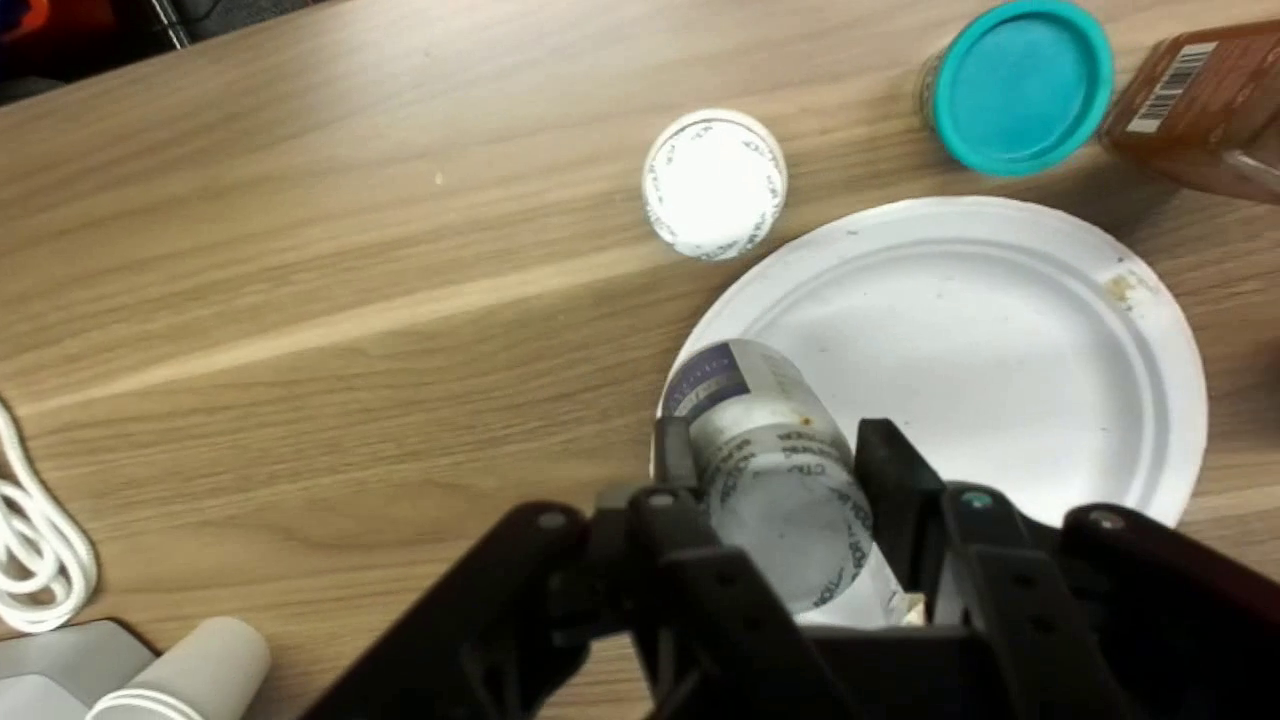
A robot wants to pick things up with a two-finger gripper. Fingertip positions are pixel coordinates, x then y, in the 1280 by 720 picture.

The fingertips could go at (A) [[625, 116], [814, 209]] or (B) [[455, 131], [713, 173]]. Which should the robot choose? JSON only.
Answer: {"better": "A", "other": "finger_hits_object"}

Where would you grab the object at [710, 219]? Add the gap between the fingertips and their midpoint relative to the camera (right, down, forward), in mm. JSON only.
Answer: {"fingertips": [[618, 172], [810, 188]], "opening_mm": 63, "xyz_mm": [23, -60, 238]}

